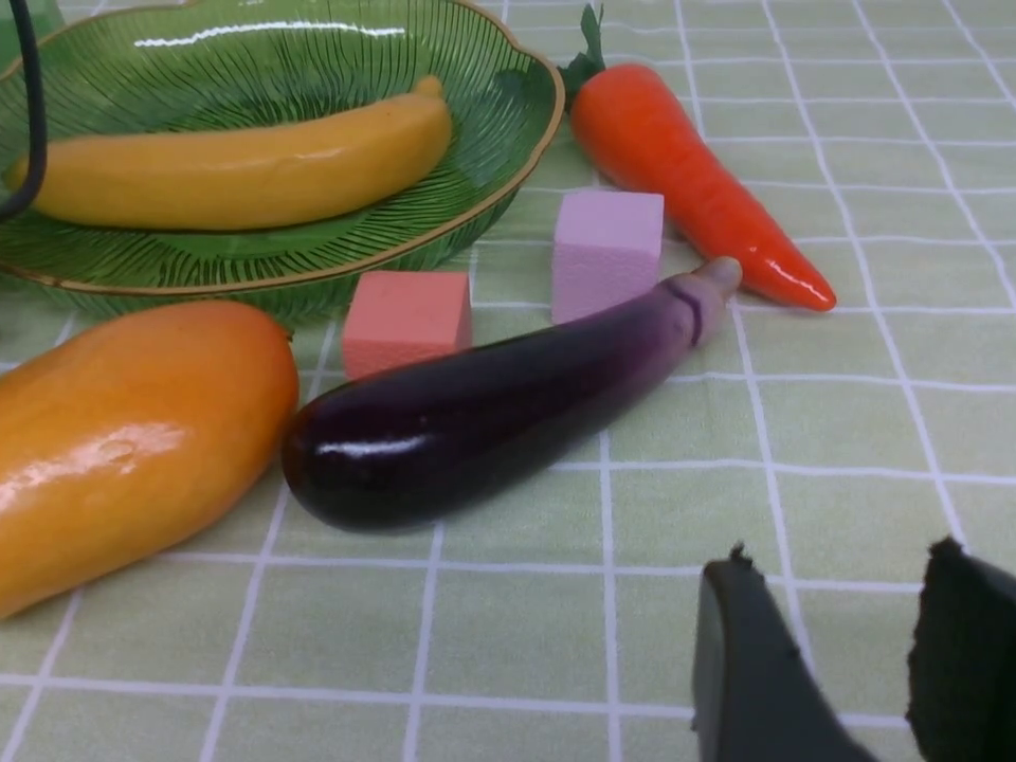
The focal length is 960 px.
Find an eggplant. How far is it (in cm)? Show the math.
Position in the image: (423, 437)
Edges: (501, 341), (544, 467)
Size in pixels = √((544 − 501)² + (467 − 341)²) = 133 px
Actual size ≈ 3.7 cm
Depth = focal length × actual size / size in pixels = 960 × 3.7 / 133 = 26.7 cm
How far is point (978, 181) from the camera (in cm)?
37.9
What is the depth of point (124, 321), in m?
0.27
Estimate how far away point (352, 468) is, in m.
0.24
